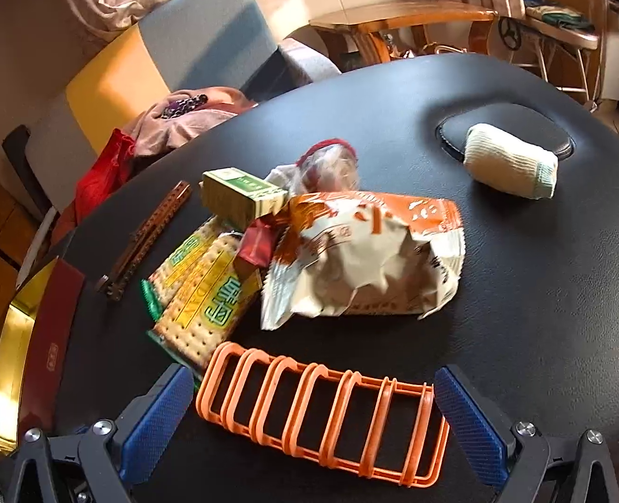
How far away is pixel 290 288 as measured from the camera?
14.4 centimetres

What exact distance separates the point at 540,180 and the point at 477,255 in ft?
0.24

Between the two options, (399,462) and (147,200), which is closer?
(399,462)

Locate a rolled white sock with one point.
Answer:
(511, 168)

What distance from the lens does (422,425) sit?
10.9 cm

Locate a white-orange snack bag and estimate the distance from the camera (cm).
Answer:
[361,257], 13.0 cm

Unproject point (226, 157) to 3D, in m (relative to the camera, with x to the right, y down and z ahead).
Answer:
(-0.106, -0.123, 0.350)

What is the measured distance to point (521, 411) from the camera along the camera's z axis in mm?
101

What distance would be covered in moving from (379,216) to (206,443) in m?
0.17

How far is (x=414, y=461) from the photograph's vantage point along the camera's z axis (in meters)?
0.10

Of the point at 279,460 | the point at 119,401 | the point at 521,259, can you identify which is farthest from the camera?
the point at 119,401

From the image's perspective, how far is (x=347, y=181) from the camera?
19.8 centimetres

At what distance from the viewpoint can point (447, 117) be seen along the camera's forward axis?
0.871 ft

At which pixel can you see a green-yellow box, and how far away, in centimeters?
(243, 194), 19.9 centimeters

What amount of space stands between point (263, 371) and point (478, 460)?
0.13m

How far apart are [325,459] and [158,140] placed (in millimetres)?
666

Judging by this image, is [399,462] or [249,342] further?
[249,342]

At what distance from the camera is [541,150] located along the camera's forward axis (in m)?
0.15

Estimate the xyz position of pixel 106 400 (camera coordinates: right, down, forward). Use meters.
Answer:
(-0.189, 0.131, 0.190)

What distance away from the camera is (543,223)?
158 millimetres

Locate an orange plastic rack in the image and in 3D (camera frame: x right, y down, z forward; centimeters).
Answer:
[336,420], at (1.3, 8.0, 12.1)
